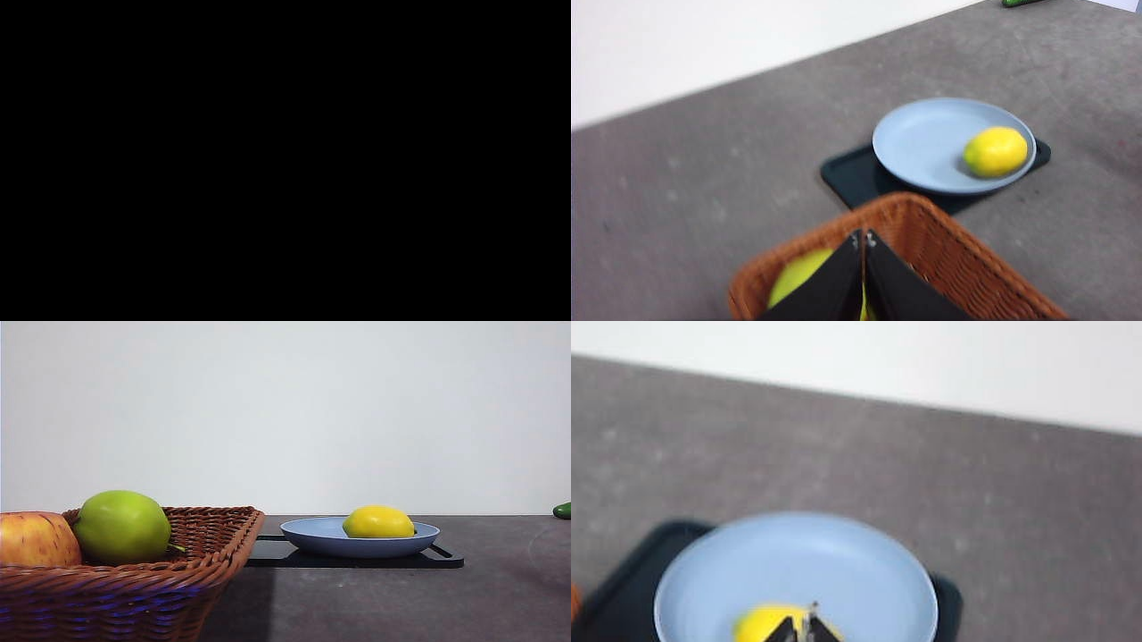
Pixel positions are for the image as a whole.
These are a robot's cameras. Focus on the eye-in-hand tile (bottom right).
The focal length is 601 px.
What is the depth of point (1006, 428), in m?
0.715
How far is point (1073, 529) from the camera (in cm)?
55.4
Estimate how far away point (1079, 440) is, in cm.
69.1
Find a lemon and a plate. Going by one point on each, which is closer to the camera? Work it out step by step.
Lemon: at (758, 627), depth ≈ 37.3 cm
Plate: at (819, 565), depth ≈ 48.8 cm
Comparison: 37.3 < 48.8
Answer: lemon
